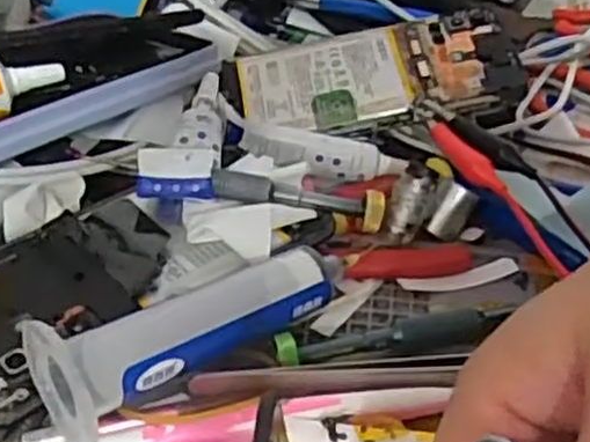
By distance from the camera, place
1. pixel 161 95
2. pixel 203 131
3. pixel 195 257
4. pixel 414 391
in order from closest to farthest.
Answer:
pixel 414 391, pixel 195 257, pixel 203 131, pixel 161 95

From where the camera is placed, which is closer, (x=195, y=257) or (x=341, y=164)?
(x=195, y=257)

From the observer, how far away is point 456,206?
365 millimetres

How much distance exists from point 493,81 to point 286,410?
0.208 meters

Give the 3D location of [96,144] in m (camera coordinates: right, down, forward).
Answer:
(-0.089, -0.035, 0.379)

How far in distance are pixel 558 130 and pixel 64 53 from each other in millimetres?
257

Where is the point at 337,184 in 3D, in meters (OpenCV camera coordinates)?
(0.020, -0.017, 0.395)

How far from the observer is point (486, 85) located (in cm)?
40.4

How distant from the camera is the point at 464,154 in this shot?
0.369 metres

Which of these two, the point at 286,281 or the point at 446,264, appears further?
the point at 446,264

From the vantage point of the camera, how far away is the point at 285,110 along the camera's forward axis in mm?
411

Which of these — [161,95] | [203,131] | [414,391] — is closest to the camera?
[414,391]

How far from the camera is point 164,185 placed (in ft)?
1.076

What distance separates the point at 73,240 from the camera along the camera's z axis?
1.070 feet

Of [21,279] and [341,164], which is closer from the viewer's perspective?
[21,279]

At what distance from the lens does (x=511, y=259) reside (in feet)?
1.180

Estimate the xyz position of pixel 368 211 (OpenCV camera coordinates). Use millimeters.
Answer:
(31, -4, 351)

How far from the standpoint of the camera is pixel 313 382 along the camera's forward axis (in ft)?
0.931

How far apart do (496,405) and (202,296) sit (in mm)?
118

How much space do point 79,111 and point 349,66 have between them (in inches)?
5.49

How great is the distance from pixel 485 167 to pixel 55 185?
182 mm

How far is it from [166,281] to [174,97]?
0.436 ft

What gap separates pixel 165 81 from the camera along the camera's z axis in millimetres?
401
